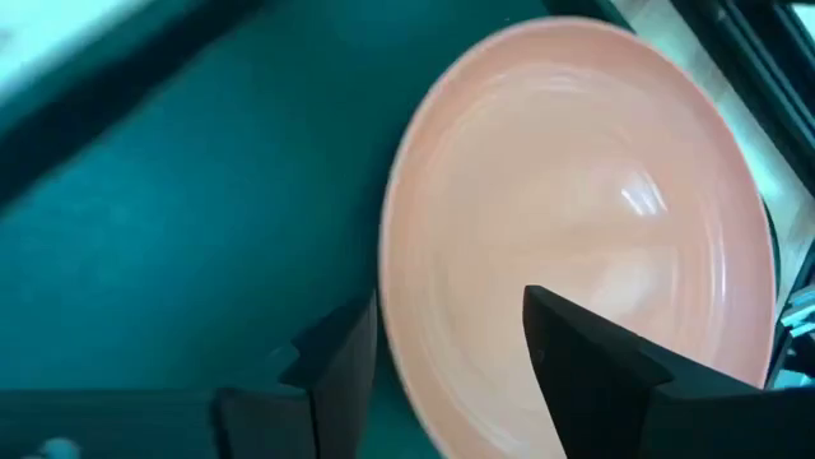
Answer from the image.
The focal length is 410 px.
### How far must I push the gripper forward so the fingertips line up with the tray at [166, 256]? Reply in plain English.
The along-axis distance from the fingertips to the tray at [166, 256] works out to 5.6 cm.

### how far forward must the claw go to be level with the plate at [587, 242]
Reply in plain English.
The along-axis distance from the fingertips to the plate at [587, 242] works out to 11.3 cm.

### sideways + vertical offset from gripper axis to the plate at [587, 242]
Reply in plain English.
The alignment correction needed for the plate at [587, 242] in the tool frame is 8.6 cm right and 2.6 cm down.

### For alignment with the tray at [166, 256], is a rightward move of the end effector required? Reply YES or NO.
NO.

